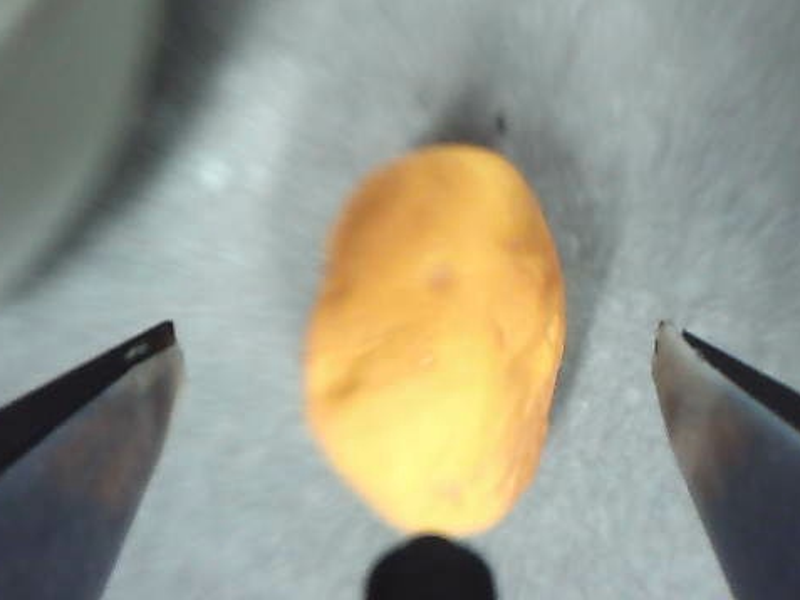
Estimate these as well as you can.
**How far must you still advance to be level with the potato? I need it in inches. Just the number.**
1.2

**hand lined up w/ the potato to within 0.3 inches?**
no

